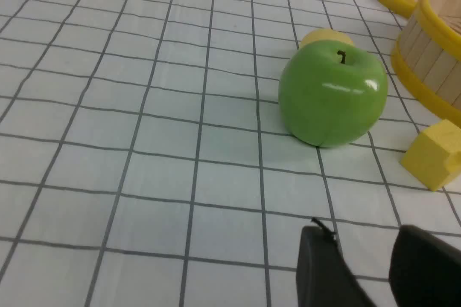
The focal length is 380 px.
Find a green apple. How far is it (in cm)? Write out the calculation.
Pixel: (334, 81)
Endpoints: (281, 76), (381, 113)
Size in the image = √((381 − 281)² + (113 − 76)²) = 107 px
True size ≈ 7.8 cm
Distance = focal length × true size ÷ size in the image = 380 × 7.8 ÷ 107 = 27.7 cm
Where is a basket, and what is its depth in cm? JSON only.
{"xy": [438, 48], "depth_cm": 35.5}
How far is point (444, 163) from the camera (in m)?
0.28
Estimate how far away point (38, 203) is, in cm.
23.9
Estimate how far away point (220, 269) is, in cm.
22.8
